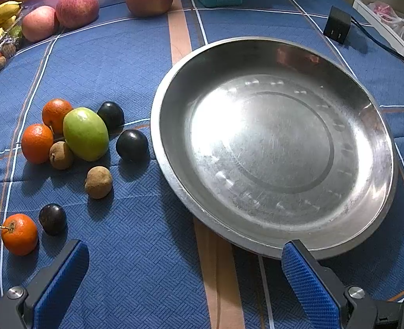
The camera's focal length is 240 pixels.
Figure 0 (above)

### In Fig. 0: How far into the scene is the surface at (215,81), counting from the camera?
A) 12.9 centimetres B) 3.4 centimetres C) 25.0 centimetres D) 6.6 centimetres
C)

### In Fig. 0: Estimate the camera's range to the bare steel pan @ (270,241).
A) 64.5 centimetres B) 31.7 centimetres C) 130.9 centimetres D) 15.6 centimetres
D)

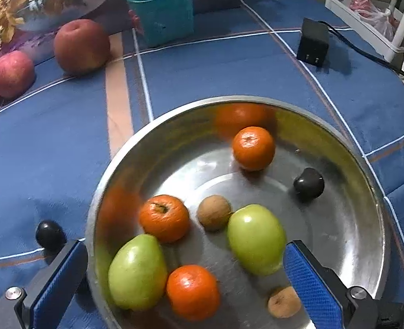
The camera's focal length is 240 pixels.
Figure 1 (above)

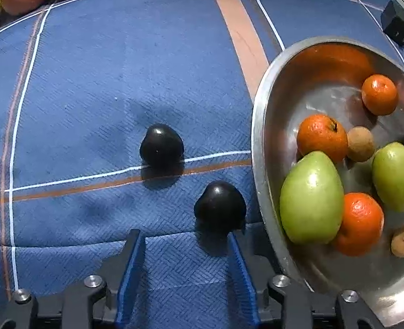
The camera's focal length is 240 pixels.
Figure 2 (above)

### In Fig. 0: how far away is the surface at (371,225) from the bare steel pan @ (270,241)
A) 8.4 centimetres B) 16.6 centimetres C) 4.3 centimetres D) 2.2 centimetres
A)

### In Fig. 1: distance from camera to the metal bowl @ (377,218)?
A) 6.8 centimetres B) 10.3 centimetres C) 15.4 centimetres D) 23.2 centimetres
C)

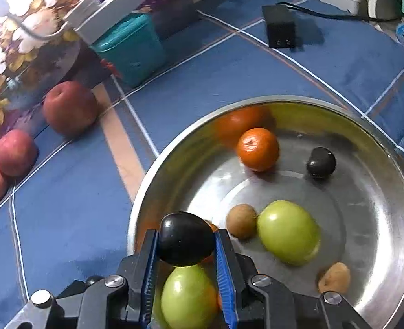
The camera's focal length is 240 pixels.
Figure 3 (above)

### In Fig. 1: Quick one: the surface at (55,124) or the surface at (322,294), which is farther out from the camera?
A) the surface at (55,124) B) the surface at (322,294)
A)

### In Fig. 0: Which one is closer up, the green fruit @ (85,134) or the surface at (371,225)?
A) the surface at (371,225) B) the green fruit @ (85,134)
A)

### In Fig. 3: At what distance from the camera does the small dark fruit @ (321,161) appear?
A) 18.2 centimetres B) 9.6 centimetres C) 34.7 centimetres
A)

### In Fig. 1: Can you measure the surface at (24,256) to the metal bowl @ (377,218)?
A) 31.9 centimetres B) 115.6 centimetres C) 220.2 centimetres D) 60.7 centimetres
A)

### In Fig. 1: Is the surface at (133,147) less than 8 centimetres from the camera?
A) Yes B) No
B)

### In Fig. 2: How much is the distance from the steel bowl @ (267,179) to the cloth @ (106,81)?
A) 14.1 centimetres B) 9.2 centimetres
A)

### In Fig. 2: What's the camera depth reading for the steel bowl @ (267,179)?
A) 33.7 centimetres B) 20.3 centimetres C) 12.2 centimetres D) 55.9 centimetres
C)

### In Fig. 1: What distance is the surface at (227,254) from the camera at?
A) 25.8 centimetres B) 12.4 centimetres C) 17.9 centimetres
C)

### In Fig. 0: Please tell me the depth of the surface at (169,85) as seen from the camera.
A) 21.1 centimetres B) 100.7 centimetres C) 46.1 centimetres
A)

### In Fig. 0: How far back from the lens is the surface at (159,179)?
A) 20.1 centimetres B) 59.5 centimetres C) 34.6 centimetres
A)

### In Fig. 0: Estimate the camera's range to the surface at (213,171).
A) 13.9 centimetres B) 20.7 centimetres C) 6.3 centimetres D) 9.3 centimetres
B)

